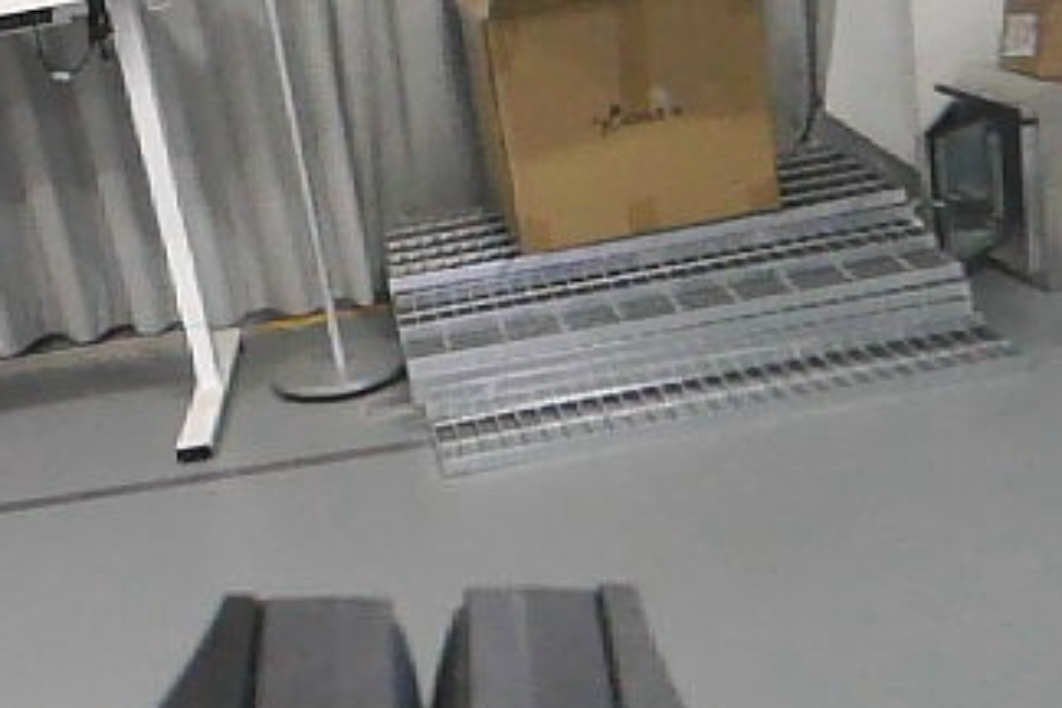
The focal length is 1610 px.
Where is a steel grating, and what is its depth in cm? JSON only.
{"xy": [814, 299], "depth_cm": 272.3}
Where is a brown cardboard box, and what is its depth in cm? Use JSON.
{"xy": [1057, 11], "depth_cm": 284.7}
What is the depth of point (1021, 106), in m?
2.854
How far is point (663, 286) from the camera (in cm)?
284.0
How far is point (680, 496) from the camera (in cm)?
236.5
